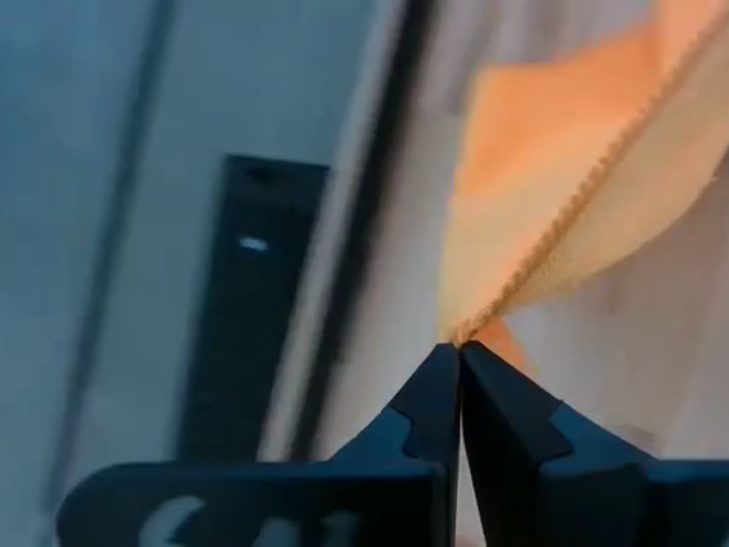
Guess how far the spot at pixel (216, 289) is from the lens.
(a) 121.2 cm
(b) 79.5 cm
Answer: (b) 79.5 cm
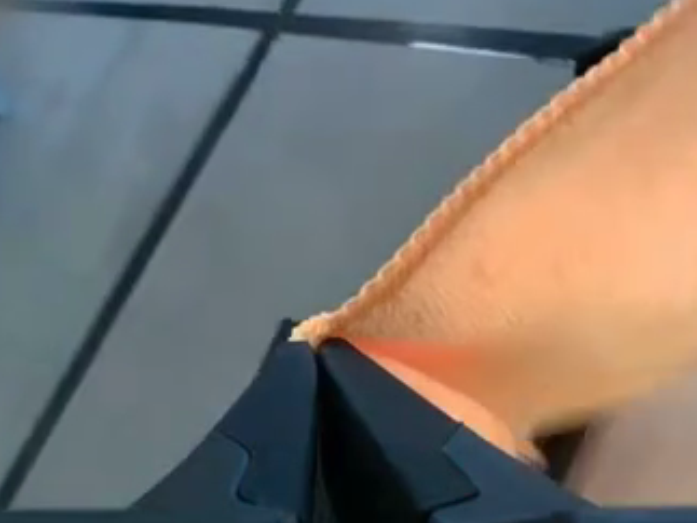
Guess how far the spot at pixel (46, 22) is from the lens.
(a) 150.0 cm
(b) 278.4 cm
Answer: (b) 278.4 cm
